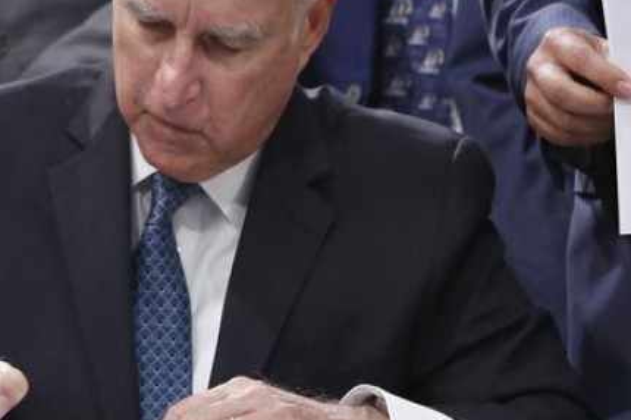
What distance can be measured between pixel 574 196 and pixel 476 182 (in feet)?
0.73

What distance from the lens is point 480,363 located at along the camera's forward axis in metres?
2.57

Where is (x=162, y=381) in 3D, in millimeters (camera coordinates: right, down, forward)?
(-175, 195, 2506)

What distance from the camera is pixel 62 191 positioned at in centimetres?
259

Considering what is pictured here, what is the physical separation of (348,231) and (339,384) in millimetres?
198

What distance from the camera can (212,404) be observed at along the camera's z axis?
2.16 metres

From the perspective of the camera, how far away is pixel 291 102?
106 inches

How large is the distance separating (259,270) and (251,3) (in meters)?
0.31

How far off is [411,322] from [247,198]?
0.84 feet

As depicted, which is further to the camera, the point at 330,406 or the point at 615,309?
the point at 615,309

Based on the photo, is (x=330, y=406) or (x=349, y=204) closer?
(x=330, y=406)

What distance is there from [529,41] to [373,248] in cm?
34

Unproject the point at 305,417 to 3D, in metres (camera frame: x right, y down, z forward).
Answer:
(-0.01, 0.21, 2.17)

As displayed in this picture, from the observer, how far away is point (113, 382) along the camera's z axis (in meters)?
2.46

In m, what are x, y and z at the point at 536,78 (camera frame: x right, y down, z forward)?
(0.27, -0.16, 2.62)

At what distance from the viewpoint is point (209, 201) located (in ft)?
8.62

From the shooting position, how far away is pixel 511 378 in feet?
8.31

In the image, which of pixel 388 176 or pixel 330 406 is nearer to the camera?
pixel 330 406

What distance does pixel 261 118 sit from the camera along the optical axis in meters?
2.58

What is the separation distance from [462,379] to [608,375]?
0.27m

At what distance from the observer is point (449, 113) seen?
144 inches
